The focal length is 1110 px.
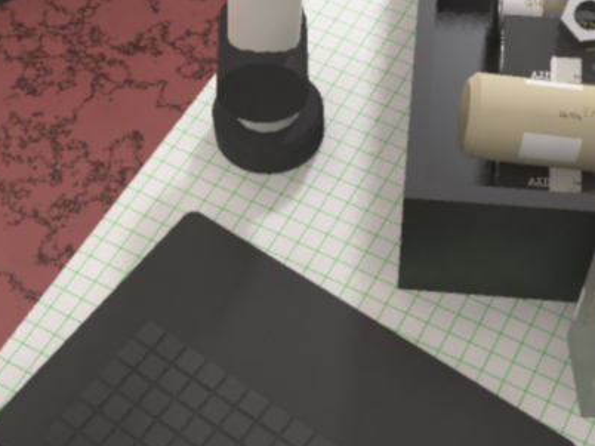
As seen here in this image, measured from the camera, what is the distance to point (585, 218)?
72.8cm

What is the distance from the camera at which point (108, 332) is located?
809 millimetres

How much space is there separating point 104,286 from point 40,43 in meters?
1.142

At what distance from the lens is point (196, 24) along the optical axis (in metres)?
1.903

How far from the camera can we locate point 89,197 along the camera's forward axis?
5.614 ft

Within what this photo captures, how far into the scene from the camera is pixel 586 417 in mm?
767

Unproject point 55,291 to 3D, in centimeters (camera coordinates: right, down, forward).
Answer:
(-18.2, 5.1, 84.4)

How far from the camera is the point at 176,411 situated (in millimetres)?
772

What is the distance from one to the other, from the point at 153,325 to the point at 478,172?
284 millimetres

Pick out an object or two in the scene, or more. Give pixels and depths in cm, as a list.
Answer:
- nut [580,34]: 83.2 cm

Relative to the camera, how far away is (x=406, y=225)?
0.760 meters

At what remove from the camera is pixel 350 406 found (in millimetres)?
769

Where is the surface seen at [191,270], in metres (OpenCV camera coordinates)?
(-0.079, 0.035, 0.835)
